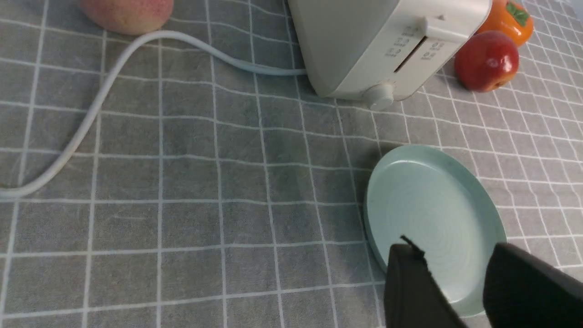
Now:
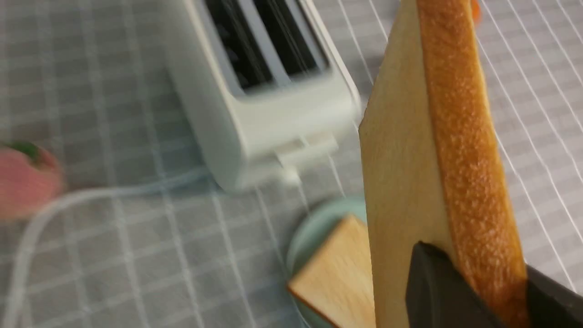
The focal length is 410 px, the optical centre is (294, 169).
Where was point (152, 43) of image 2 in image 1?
out of view
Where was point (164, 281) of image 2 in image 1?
[244, 155]
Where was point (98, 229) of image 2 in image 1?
[187, 82]
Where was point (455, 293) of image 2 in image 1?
on the gripper
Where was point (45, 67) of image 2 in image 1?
out of view
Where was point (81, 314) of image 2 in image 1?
[155, 149]
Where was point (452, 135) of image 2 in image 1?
out of view
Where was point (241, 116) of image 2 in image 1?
out of view
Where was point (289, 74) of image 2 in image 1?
out of view
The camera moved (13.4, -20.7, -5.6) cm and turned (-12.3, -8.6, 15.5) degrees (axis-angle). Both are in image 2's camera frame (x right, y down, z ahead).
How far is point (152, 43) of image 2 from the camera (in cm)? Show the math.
In image 1: out of view, so can't triangulate
Estimated depth ≈ 54.8 cm
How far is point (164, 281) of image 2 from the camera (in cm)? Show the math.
In image 1: (244, 155)
Lens distortion: small
Without the rotation = (244, 155) rotated by (12.3, 8.6, -15.5) degrees = (291, 72)
Shift in y = 72 − 281 = -209 px
Pixels from centre = 72 − 169 = -97 px
Depth = (focal length × move down − pixels from centre × move ahead) / shift = (410 × (-20.7) − (-97) × (-5.6)) / (-209) = (-8487 − 543.2) / (-209) = -9030.2 / (-209) = 43.2 cm
